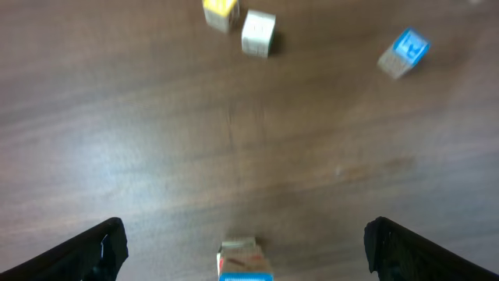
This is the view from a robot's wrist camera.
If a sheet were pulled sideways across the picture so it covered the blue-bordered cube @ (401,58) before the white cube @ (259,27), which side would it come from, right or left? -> right
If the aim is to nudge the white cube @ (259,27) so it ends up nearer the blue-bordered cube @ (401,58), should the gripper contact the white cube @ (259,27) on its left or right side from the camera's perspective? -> left
